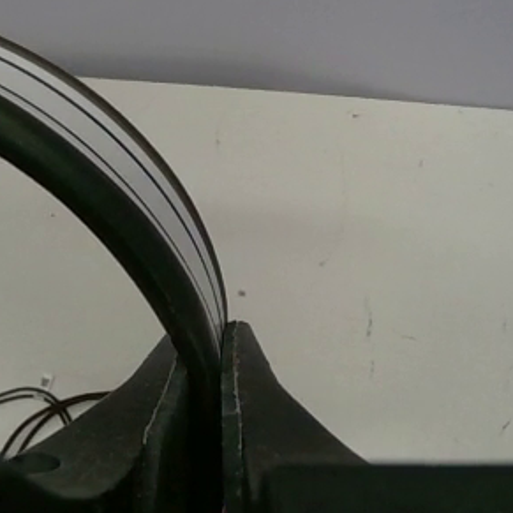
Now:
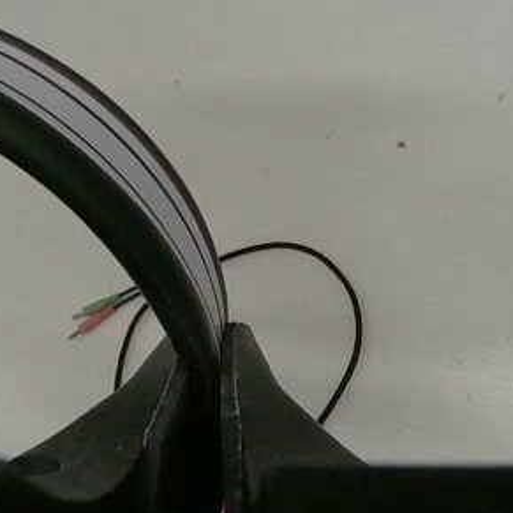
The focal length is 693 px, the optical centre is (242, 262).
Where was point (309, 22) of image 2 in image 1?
hidden
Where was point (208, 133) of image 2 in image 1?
[78, 264]
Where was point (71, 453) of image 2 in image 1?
on the gripper
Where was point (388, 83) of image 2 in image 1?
[235, 241]
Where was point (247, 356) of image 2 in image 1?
on the gripper
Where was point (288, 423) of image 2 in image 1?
on the gripper
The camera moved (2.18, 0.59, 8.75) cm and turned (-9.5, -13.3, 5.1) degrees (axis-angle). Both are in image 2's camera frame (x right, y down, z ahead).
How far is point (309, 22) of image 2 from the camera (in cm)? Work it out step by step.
Match in image 1: hidden, so can't triangulate
Depth ≈ 55.3 cm
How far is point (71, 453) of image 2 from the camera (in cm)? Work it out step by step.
Match in image 1: it moves with the camera, so can't triangulate
Depth ≈ 7.6 cm
